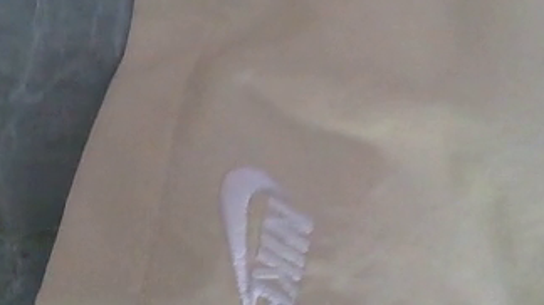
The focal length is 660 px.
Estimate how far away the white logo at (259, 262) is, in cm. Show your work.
Real span ≈ 1.9 cm
Endpoints: (232, 267), (306, 254)
Apparent span = √((306 - 232)² + (267 - 254)²) = 75 px
Depth = focal length · real span / apparent span = 660 · 1.9 / 75 = 16.7 cm
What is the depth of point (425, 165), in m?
0.179
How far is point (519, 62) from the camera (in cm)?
18.2
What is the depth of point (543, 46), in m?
0.184
